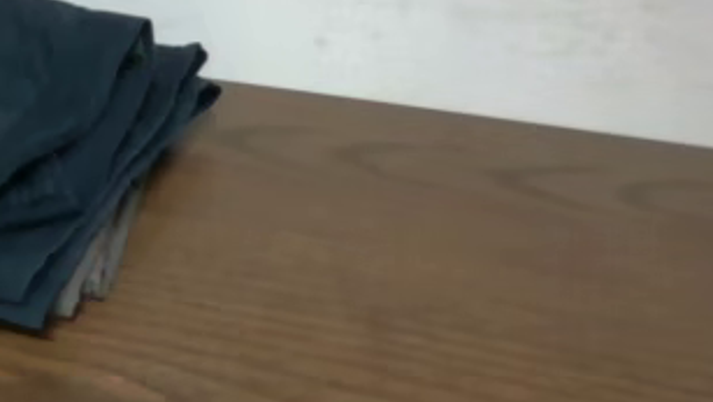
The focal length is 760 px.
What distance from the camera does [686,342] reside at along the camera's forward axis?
42.3 cm

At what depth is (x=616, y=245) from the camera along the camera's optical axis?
497mm

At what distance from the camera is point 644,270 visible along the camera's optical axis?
1.563 ft

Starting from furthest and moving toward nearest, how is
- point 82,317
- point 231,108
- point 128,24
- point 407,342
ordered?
point 231,108 → point 128,24 → point 407,342 → point 82,317

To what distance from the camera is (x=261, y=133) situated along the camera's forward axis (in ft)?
1.745

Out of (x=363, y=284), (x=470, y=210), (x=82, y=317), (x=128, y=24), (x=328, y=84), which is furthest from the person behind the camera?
(x=328, y=84)

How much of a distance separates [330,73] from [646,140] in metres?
0.264

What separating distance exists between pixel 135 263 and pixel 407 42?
30.3 cm

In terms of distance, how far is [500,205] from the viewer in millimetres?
512

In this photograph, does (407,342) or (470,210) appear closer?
(407,342)

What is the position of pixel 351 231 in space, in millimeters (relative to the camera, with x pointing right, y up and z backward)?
(-4, -18, -449)

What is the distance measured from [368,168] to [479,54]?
0.491 feet

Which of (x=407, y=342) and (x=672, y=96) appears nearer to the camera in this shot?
(x=407, y=342)

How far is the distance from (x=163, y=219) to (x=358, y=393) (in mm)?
157

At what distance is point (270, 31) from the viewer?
0.581m

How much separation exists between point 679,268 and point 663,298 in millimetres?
41

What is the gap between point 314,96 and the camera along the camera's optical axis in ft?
1.978

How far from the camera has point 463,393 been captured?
1.161 feet

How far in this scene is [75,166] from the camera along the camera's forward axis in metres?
0.382

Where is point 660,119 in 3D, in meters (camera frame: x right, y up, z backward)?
(0.239, 0.065, -0.643)

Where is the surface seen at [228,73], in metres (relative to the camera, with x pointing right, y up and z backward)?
(-0.103, 0.102, -0.596)

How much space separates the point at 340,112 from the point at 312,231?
17.0 cm

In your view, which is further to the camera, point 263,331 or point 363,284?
point 363,284
